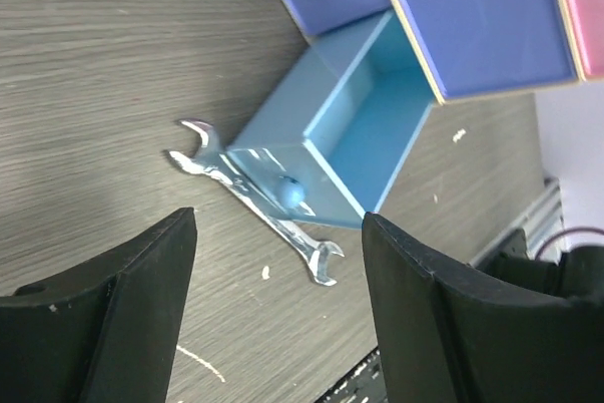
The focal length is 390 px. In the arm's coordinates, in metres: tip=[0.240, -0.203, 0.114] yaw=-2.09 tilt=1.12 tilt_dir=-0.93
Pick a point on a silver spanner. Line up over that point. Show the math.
Silver spanner: pixel (254, 199)
Spot straight below the gripper: (165, 212)
Error right in the picture ≈ 0.063 m
Error up in the picture ≈ 0.008 m
Picture right, in the arm's axes = (cos(yaw), sin(yaw)) = (cos(-2.09), sin(-2.09)) = (-0.496, -0.868)
Picture up, in the arm's axes = (-sin(yaw), cos(yaw)) = (0.868, -0.496)
Move = error right × picture right + error up × picture up = 0.063 × (-0.496, -0.868) + 0.008 × (0.868, -0.496) = (-0.024, -0.059) m
Target = tip + move = (0.240, -0.203) + (-0.024, -0.059) = (0.216, -0.262) m
Distance to move = √((-0.024)² + (-0.059)²) = 0.064 m
Already lined up (within 0.02 m)? 0.064 ≥ 0.02, so no
